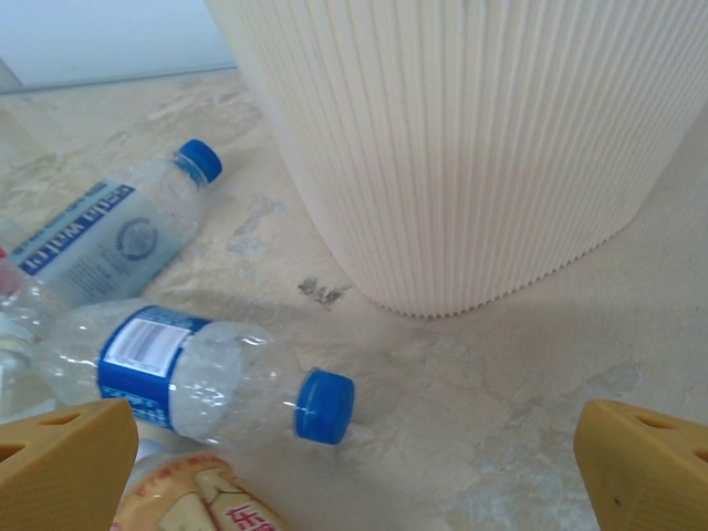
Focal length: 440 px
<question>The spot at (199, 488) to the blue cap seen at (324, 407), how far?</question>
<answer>5.6 cm</answer>
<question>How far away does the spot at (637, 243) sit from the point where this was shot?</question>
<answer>24.8 cm</answer>
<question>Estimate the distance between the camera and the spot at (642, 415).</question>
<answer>8.2 cm</answer>
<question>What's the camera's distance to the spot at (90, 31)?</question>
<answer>55.1 cm</answer>
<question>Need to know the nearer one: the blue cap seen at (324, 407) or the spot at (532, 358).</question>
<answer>the blue cap seen at (324, 407)</answer>
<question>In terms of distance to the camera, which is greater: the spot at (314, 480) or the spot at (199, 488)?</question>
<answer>the spot at (314, 480)</answer>
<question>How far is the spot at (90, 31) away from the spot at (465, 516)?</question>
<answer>66.6 cm</answer>
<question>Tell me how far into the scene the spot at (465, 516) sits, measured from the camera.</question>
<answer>18.5 cm</answer>
